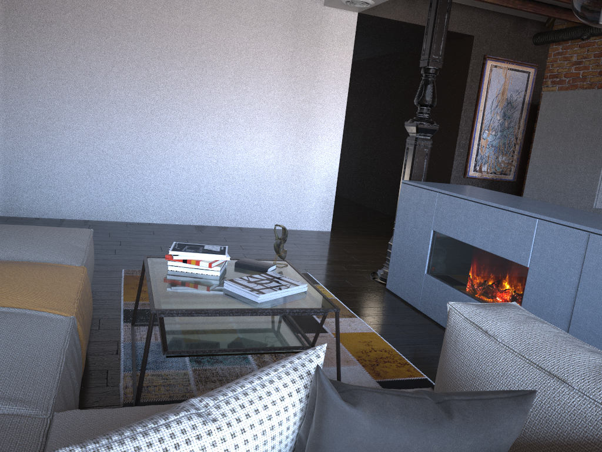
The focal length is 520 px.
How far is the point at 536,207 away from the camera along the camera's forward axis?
9.50 feet

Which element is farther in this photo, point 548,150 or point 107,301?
point 548,150

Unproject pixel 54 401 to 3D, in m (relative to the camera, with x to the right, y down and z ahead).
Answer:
(-0.64, 0.45, 1.36)

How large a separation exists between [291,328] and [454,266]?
1265mm

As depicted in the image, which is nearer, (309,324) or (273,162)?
(309,324)

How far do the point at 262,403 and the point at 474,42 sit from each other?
6.25m

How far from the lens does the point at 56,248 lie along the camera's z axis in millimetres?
2708

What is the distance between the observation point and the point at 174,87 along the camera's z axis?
5.20 meters

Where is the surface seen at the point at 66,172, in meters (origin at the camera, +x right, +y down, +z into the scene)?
(-2.27, -0.55, 5.05)

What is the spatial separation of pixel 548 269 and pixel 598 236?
1.03 ft

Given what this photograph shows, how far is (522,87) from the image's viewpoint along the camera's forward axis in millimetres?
6413

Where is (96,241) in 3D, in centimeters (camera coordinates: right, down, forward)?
(-174, 10, 444)

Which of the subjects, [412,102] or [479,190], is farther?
[412,102]

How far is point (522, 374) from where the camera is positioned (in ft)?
4.17

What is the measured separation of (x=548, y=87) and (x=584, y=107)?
1.51 metres

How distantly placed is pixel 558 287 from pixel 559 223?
0.97 ft

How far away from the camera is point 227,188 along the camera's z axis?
558cm

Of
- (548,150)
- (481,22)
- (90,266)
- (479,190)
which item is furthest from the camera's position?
(481,22)

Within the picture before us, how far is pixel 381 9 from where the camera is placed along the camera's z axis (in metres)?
5.70

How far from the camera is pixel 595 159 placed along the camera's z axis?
495 centimetres

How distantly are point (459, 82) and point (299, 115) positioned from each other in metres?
2.14

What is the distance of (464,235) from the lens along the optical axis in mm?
3102

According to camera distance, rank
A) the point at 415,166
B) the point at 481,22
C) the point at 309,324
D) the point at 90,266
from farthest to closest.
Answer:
the point at 481,22, the point at 415,166, the point at 309,324, the point at 90,266
